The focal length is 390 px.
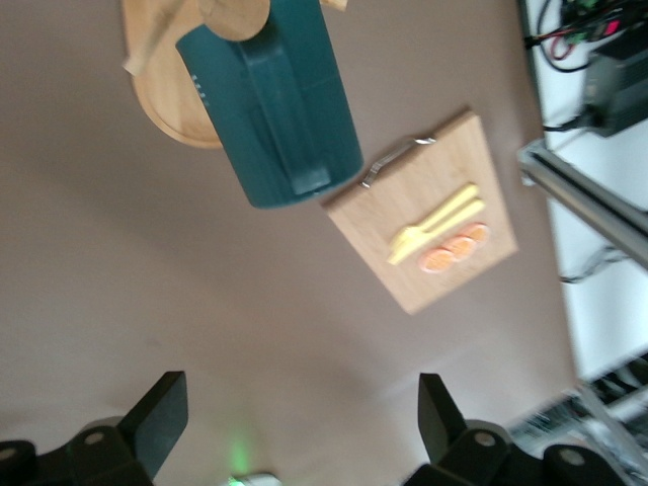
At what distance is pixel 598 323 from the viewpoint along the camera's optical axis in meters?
1.135

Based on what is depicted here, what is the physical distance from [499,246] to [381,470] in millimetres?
1050

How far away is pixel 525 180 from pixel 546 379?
949 millimetres

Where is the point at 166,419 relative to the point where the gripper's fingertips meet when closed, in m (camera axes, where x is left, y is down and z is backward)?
(0.044, -0.004, 0.032)

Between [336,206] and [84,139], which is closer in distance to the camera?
[84,139]

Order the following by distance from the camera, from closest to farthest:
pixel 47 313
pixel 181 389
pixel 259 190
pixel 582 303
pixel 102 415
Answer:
pixel 181 389 < pixel 259 190 < pixel 47 313 < pixel 102 415 < pixel 582 303

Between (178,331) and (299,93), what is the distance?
0.548 meters

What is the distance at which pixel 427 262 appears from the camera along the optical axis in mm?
680

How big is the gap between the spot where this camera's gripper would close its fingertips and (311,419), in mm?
889

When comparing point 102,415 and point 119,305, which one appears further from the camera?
point 102,415

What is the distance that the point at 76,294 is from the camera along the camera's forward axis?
0.532 m

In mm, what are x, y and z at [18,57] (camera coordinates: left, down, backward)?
(277, -171, -351)

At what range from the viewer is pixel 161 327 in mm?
619

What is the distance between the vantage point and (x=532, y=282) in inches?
34.34

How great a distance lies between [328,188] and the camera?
0.216 m

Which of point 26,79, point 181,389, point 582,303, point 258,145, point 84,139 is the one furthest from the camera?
point 582,303

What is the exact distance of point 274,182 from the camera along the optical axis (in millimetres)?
211

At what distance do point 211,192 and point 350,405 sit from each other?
712 millimetres

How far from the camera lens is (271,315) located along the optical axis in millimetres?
679

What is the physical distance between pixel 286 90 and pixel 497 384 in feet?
4.129

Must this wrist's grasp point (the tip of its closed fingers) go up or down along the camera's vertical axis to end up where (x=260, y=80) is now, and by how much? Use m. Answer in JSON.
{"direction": "up", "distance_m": 0.139}

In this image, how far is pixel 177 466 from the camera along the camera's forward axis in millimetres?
925

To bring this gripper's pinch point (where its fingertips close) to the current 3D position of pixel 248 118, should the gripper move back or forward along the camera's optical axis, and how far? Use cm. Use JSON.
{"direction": "forward", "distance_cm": 2.7}

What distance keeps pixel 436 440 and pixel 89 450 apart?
9.9 cm

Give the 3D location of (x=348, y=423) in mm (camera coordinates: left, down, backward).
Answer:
(-58, 477, -1057)

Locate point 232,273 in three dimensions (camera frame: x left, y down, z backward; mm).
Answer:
(143, 40, -591)

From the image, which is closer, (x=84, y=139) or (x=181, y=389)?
(x=181, y=389)
